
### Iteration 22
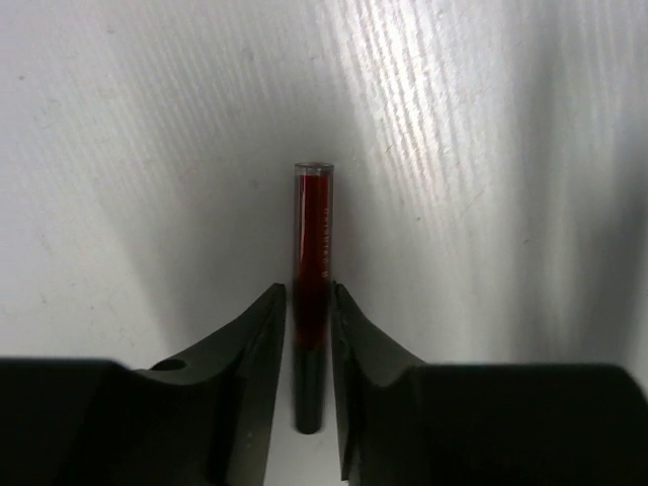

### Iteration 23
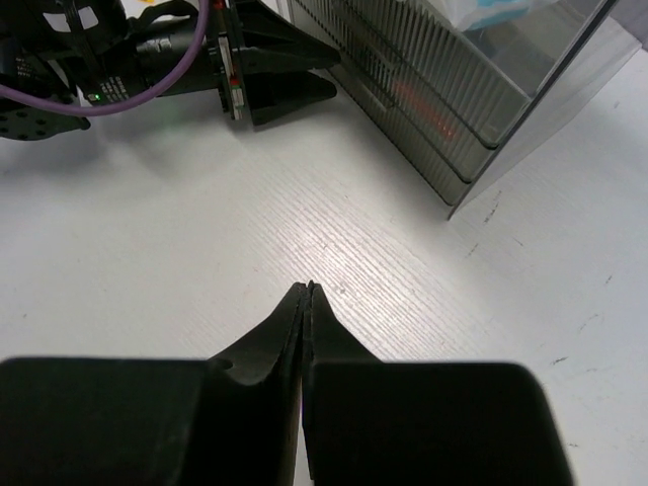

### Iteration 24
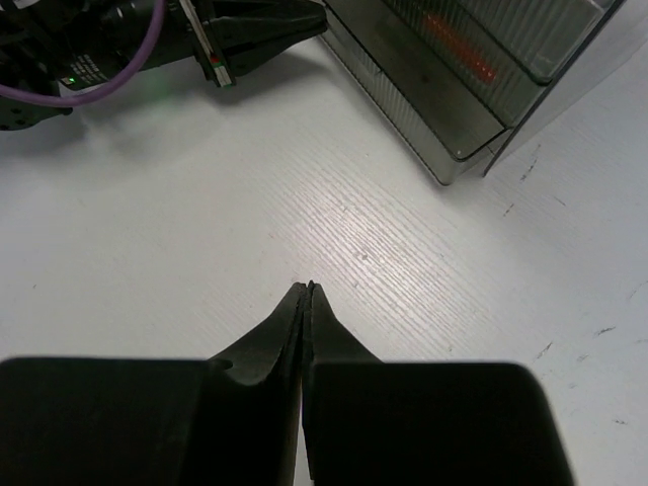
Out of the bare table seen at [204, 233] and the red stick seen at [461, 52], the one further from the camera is the bare table.
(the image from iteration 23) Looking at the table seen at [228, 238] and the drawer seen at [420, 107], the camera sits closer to the drawer.
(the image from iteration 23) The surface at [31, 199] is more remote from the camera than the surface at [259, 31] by 0.073 metres.
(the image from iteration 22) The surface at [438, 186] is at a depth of 0.134 metres.
